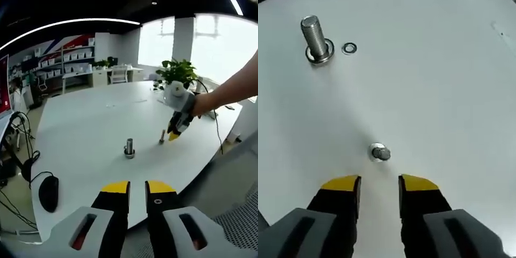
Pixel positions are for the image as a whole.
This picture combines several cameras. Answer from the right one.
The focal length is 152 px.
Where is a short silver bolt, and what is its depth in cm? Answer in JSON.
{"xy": [379, 151], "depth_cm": 16.0}
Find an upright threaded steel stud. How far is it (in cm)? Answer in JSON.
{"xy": [315, 39], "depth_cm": 14.0}
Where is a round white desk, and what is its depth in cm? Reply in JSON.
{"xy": [456, 80], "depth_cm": 19.0}
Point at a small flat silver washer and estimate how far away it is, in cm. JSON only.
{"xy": [350, 48], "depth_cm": 19.3}
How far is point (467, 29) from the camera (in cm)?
22.1
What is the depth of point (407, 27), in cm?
20.8
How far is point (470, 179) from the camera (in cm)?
15.8
